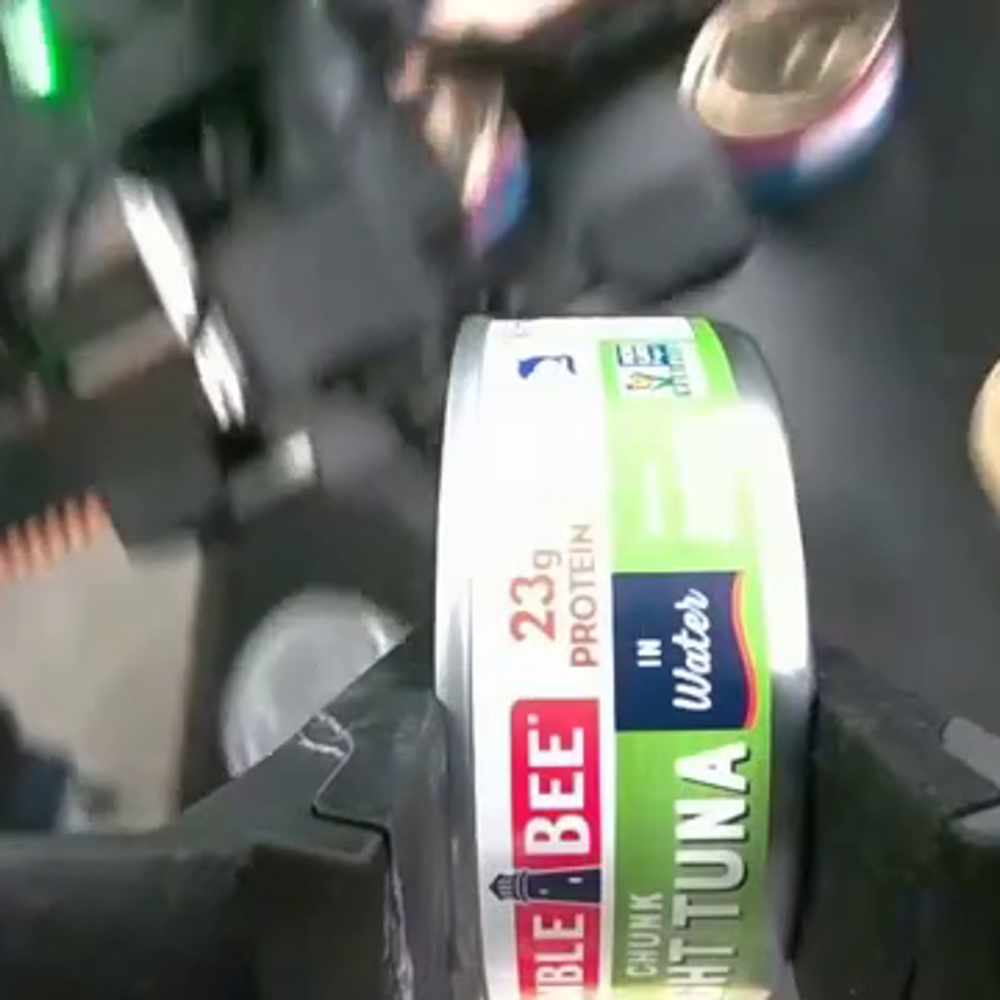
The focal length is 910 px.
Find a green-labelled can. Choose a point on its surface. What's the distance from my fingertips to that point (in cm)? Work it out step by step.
Where the fingertips would meet: at (619, 654), depth ≈ 10.9 cm
Green-labelled can: at (606, 726), depth ≈ 7.8 cm
Ahead = object depth − fingertip depth = 7.8 − 10.9 = -3.1 cm
Right of the fingertips ≈ -0.4 cm
Down from the fingertips ≈ 0.1 cm
Total distance = √(ahead² + right² + down²) = √((-3.1)² + (-0.4)² + 0.1²) = 3.1 cm
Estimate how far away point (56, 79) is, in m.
0.201
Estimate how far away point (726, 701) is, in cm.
7.9
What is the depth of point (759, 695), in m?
0.079
